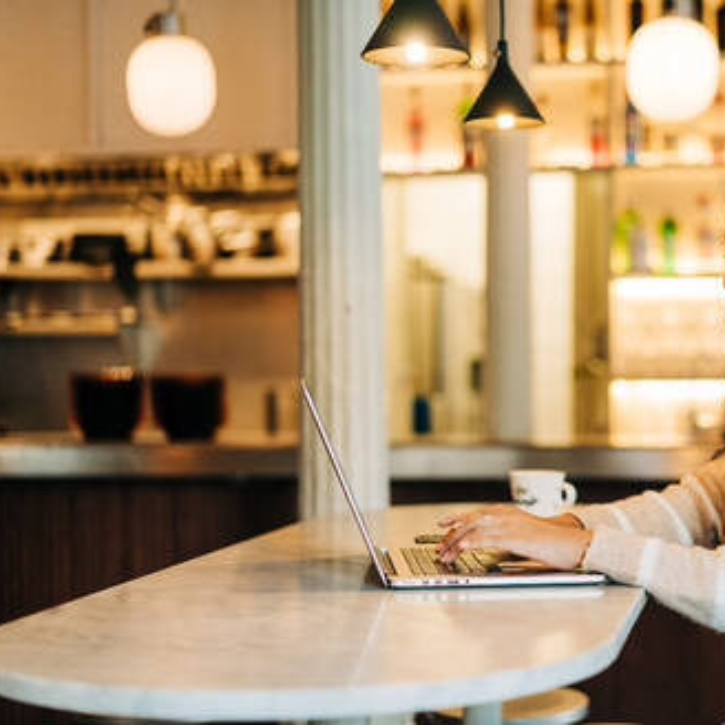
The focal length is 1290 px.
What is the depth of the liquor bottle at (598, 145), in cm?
539.8
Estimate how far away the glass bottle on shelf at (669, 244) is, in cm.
548.8
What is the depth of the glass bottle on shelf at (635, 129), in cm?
526.2
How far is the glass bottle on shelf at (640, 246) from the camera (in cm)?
541.4
